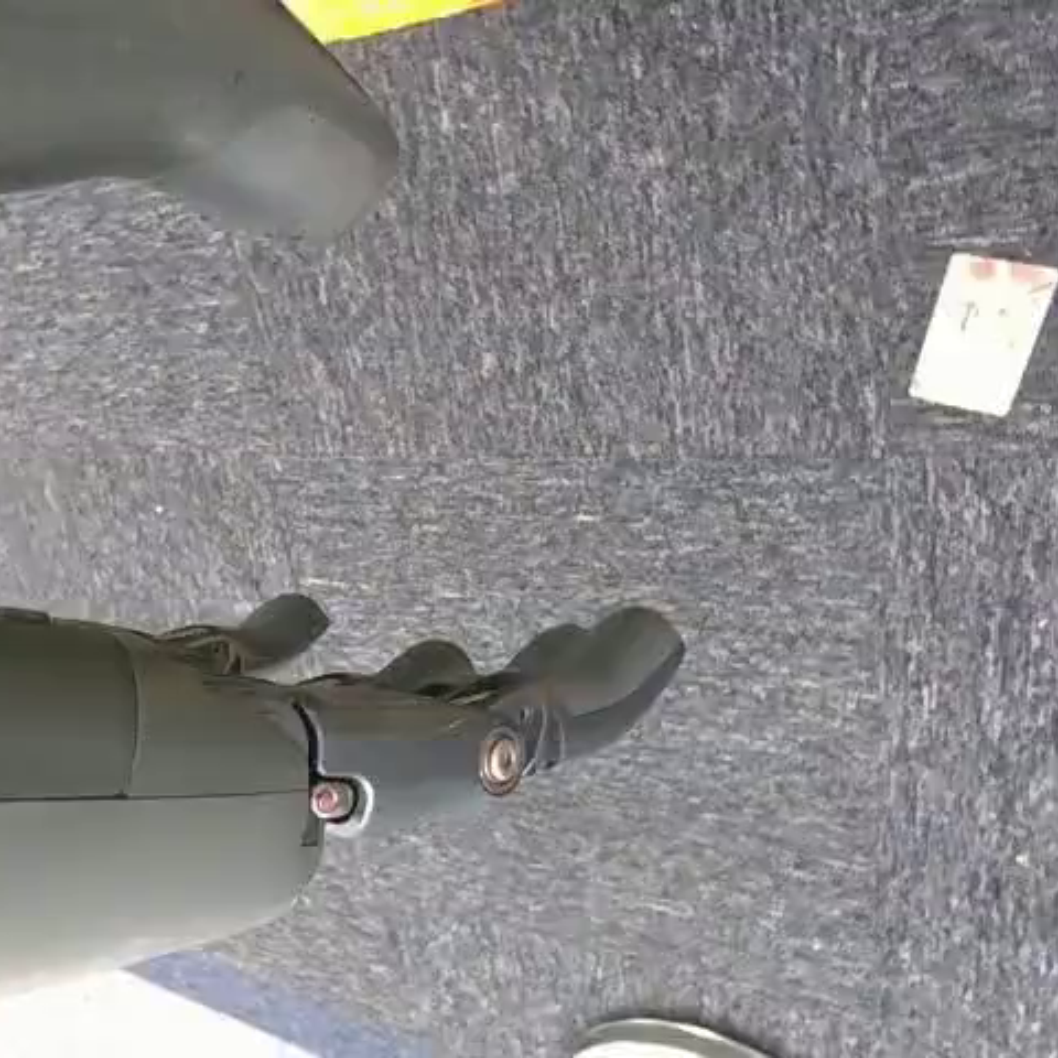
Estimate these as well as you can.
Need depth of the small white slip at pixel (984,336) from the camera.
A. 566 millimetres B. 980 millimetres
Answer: A
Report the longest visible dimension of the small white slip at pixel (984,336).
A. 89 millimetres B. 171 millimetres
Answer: A
